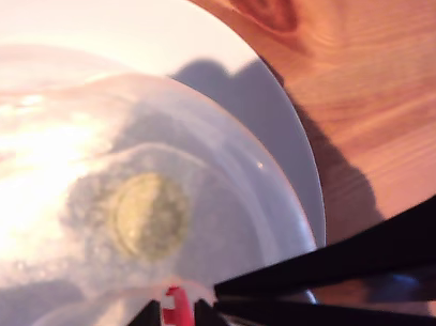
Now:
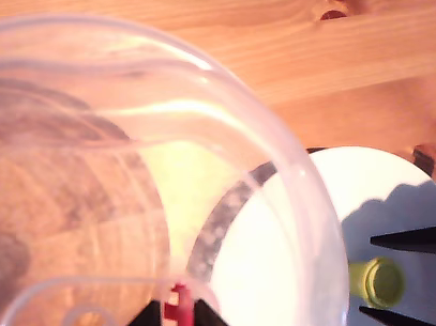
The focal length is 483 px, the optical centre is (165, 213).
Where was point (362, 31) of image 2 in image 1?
out of view
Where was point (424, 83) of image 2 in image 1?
out of view
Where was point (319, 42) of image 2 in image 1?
out of view
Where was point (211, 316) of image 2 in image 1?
on the gripper
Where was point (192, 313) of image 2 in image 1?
on the gripper
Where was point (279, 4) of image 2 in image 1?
out of view
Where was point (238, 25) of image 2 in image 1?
out of view
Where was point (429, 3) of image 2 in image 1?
out of view
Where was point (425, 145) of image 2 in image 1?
out of view
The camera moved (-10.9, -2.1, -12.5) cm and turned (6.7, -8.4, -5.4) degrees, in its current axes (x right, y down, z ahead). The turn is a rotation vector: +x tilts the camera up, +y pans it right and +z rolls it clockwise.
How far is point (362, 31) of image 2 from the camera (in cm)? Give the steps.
Same point in image 1: out of view, so can't triangulate
Depth by eye ~ 32.6 cm
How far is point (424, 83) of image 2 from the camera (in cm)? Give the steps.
Same point in image 1: out of view, so can't triangulate
Depth by eye ~ 34.3 cm
